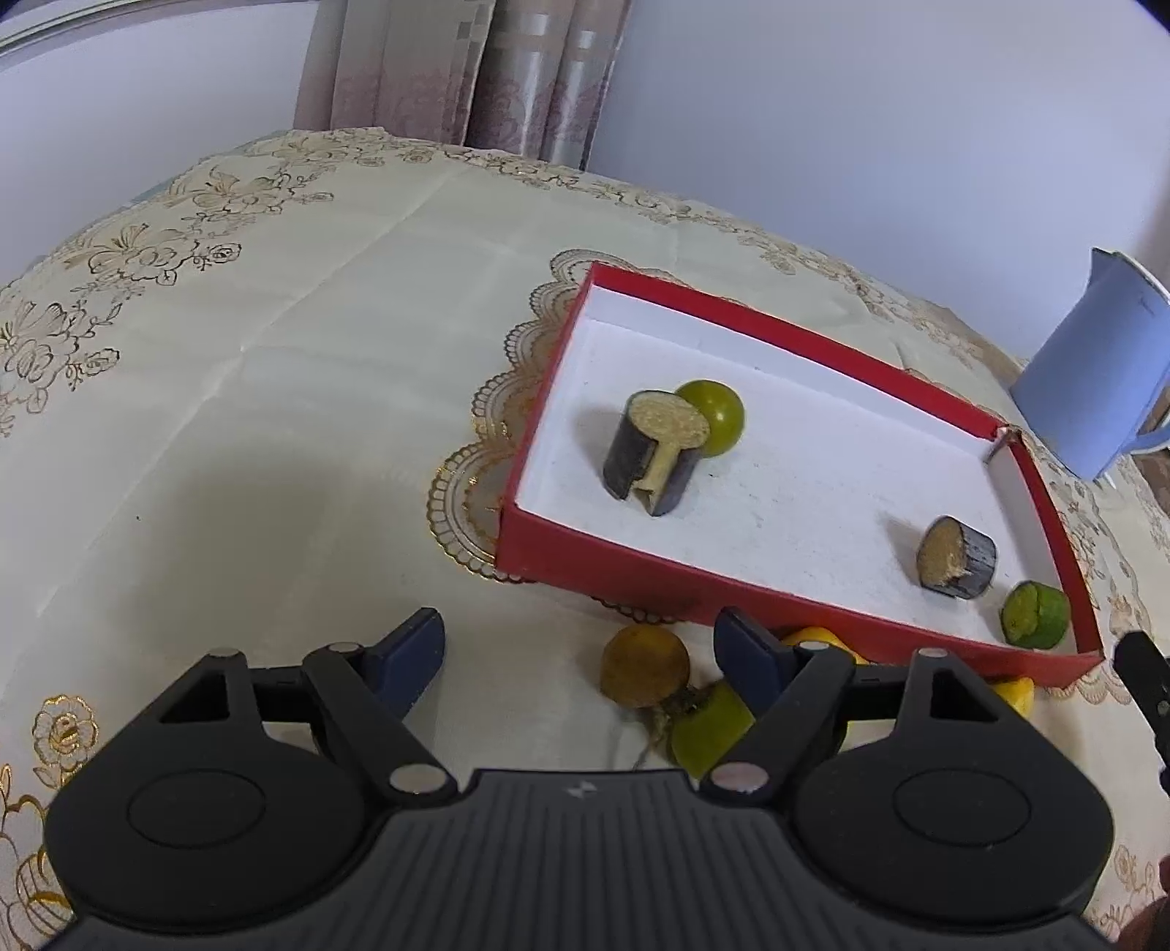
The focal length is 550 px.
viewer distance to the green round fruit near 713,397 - 222 mm.
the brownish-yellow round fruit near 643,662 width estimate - 26 mm.
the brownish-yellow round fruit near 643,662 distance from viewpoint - 150 mm.
